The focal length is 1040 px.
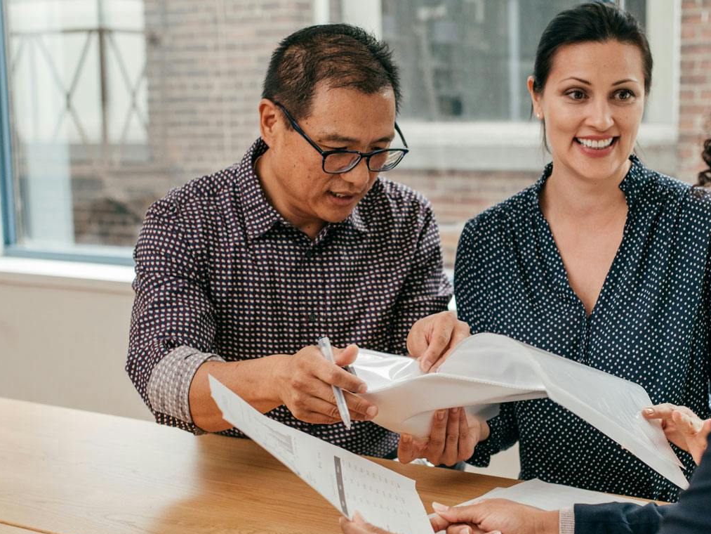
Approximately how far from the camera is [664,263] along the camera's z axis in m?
1.83

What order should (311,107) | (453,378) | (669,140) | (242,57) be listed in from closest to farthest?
1. (453,378)
2. (311,107)
3. (669,140)
4. (242,57)

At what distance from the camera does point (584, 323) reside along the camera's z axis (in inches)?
73.1

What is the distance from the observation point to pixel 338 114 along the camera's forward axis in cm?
176

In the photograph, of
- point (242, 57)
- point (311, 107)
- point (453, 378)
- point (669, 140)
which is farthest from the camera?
point (242, 57)

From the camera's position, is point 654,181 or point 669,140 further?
point 669,140

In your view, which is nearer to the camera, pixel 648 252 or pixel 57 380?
pixel 648 252

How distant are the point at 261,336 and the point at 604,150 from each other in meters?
0.72

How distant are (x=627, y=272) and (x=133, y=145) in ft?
8.65

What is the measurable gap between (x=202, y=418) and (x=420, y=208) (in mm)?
658

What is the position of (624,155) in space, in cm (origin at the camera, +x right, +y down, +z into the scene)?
(50, -21, 189)

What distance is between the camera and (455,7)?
133 inches

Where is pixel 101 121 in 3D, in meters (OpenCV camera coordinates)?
(-0.99, -0.57, 4.12)

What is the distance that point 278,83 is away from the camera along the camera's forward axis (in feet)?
6.04

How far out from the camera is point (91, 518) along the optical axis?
1546mm

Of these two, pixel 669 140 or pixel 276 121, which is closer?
pixel 276 121

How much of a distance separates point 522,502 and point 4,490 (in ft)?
2.70

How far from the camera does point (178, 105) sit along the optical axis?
3.95 m

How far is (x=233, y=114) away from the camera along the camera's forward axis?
387cm

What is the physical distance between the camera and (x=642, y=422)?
4.54ft

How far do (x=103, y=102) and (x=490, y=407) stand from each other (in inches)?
112

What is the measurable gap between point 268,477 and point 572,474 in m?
0.56

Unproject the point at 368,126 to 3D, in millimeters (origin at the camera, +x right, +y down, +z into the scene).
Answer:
(23, -241, 1773)
